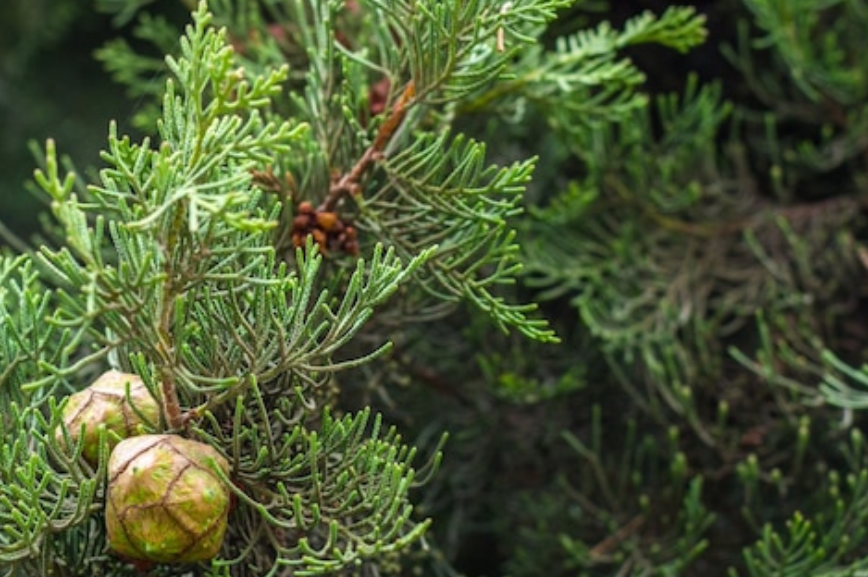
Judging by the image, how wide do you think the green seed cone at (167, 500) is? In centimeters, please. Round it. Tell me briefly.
3 centimetres wide.
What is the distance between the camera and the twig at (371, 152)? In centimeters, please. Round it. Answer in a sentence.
The camera is 46 centimetres from the twig at (371, 152).
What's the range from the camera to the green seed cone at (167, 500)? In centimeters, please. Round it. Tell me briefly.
Somewhere near 40 centimetres.
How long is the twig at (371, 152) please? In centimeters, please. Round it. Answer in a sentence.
It's about 4 centimetres long.
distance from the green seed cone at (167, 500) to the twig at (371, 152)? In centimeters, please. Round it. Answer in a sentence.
It's about 11 centimetres.
